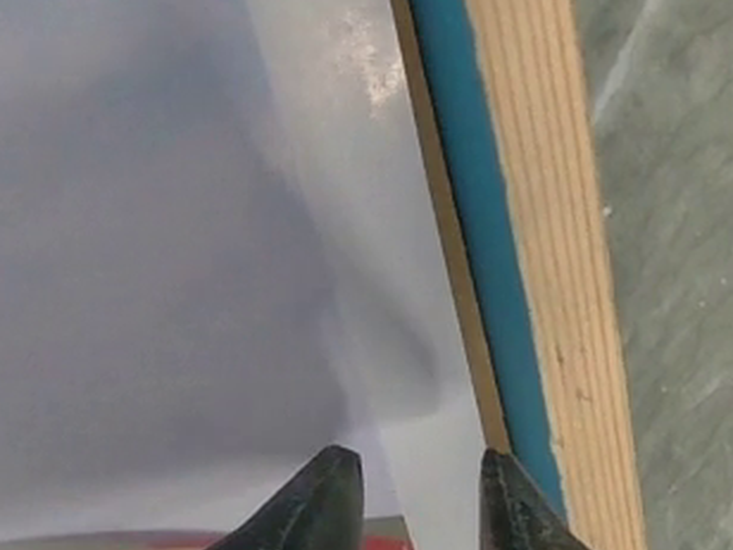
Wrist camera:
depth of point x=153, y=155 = 12.9 cm
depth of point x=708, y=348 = 19.4 cm
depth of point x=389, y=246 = 14.7 cm
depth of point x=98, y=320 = 13.4 cm
